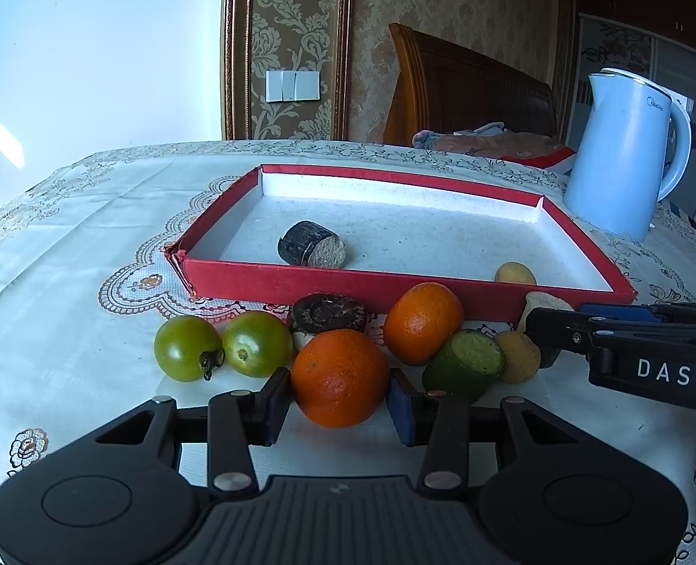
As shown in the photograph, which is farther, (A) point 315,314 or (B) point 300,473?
(A) point 315,314

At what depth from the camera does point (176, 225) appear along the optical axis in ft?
1.004

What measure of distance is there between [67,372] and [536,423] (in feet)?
0.720

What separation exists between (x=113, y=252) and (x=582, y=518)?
0.333 meters

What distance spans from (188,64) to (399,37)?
0.740 metres

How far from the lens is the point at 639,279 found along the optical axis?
28.9 cm

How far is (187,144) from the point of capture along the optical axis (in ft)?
2.001

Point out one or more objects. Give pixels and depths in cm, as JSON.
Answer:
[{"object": "switch plate", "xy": [290, 85], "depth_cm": 87.6}, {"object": "embroidered tabletop", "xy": [79, 240], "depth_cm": 27.6}]

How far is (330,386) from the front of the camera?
12.8 centimetres

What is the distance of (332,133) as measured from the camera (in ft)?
3.470

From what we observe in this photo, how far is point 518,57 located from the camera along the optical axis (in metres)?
1.693

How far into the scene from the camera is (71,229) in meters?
0.295

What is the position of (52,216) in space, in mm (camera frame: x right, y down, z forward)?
(-360, -84, 323)

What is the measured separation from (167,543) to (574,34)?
371.3cm

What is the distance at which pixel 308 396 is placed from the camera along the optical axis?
129 mm

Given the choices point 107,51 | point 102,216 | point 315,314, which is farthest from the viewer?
point 107,51

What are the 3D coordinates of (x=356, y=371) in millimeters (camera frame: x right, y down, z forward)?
(3, 33, 130)

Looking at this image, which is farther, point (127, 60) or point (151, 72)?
point (151, 72)
